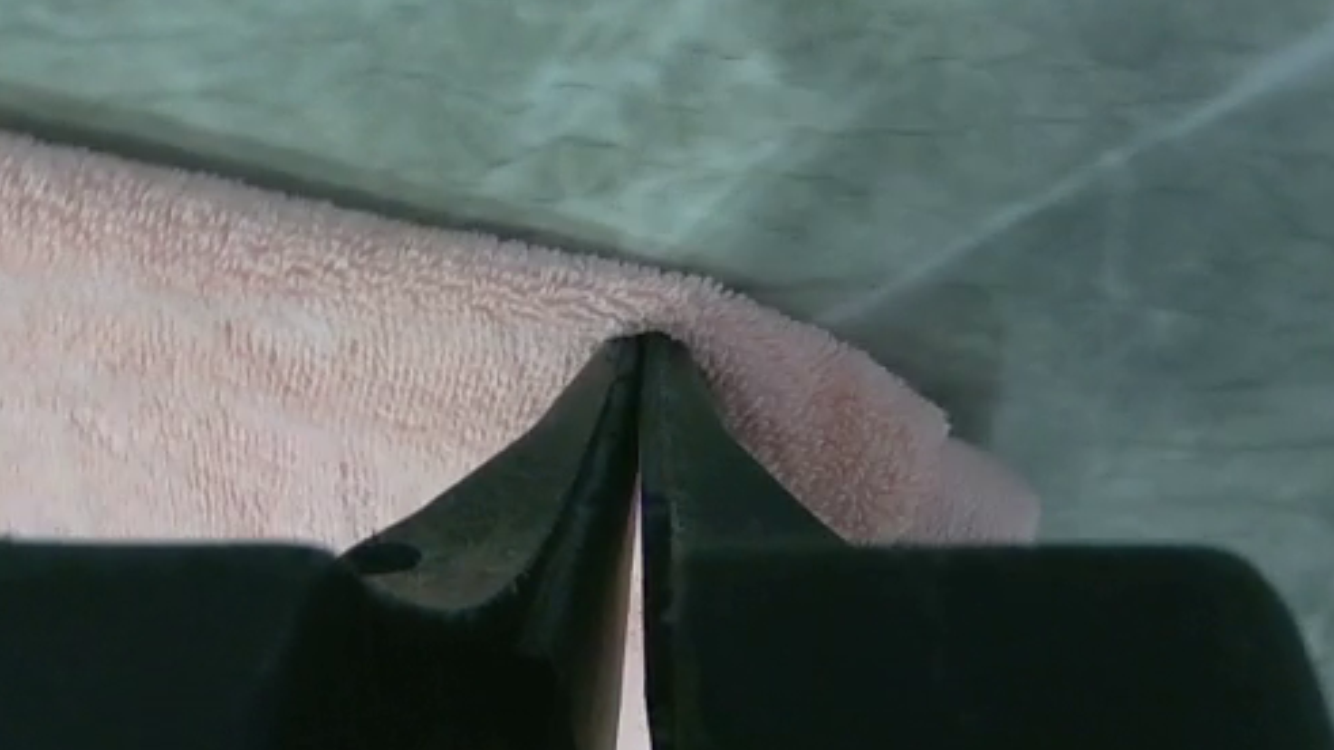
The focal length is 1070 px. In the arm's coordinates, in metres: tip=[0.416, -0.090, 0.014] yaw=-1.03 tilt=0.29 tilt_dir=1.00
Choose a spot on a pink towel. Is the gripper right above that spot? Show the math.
Pink towel: at (52, 341)
Spot straight below the gripper: (647, 347)
Error right in the picture ≈ -0.091 m
Error up in the picture ≈ -0.006 m
Picture right, in the arm's axes = (cos(yaw), sin(yaw)) = (cos(-1.03), sin(-1.03)) = (0.515, -0.857)
Picture up, in the arm's axes = (-sin(yaw), cos(yaw)) = (0.857, 0.515)
Move = error right · picture right + error up · picture up = -0.091 · (0.515, -0.857) + (-0.006) · (0.857, 0.515) = (-0.052, 0.075) m
Goal = tip + move = (0.416, -0.090) + (-0.052, 0.075) = (0.364, -0.015) m
Length of the move = √((-0.052)² + 0.075²) = 0.091 m
Lined up (within 0.02 m)? 0.091 ≥ 0.02, so no
